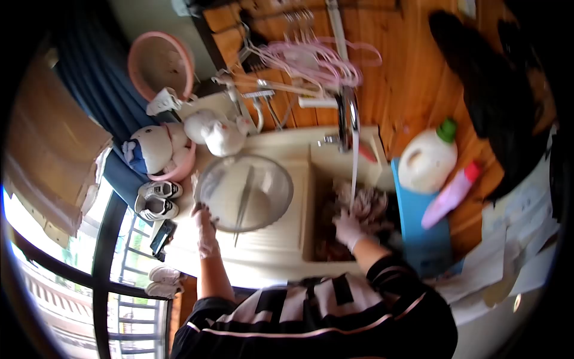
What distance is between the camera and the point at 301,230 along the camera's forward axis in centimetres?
57.2

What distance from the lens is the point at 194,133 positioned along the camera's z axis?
2.365 feet

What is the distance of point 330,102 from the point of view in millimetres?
546

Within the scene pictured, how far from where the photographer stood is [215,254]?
420mm

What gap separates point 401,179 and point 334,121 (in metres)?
0.373

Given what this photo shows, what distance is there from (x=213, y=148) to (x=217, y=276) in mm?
504

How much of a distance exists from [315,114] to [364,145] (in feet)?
0.832

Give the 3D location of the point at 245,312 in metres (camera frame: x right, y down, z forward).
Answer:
(-0.056, 0.202, 0.213)

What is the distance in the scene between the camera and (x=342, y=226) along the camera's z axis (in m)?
0.570

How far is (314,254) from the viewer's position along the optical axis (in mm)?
686

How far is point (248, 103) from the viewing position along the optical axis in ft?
2.407

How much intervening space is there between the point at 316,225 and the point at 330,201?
0.384 ft

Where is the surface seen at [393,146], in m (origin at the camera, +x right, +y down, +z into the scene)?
(0.385, -0.102, 0.556)

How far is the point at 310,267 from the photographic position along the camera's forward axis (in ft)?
1.576

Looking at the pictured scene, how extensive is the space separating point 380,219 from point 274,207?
417mm

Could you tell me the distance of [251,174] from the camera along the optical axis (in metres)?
0.755

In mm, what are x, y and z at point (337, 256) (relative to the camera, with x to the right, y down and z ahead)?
(197, 293, 602)

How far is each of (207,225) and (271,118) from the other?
498mm
